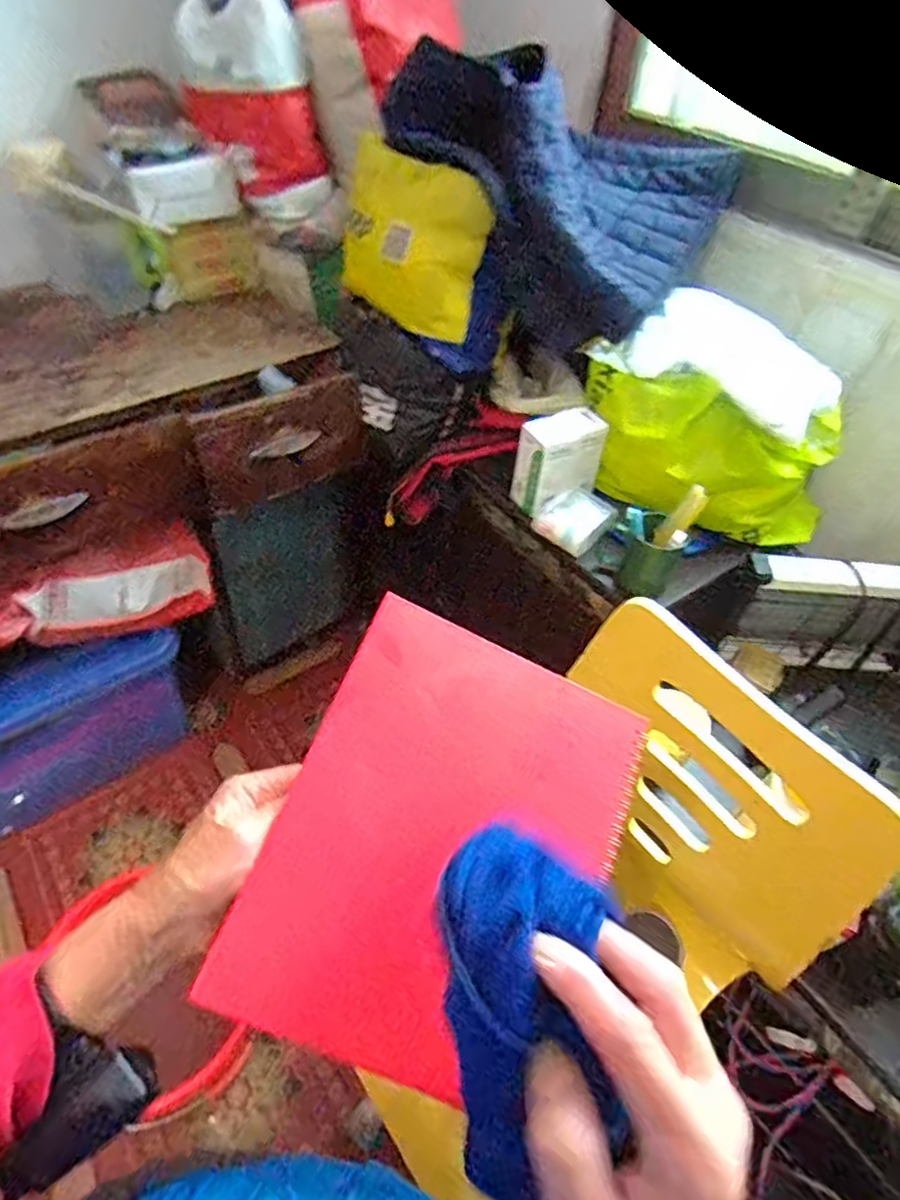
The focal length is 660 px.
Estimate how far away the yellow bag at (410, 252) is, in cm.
108.6
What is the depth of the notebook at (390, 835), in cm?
40.3
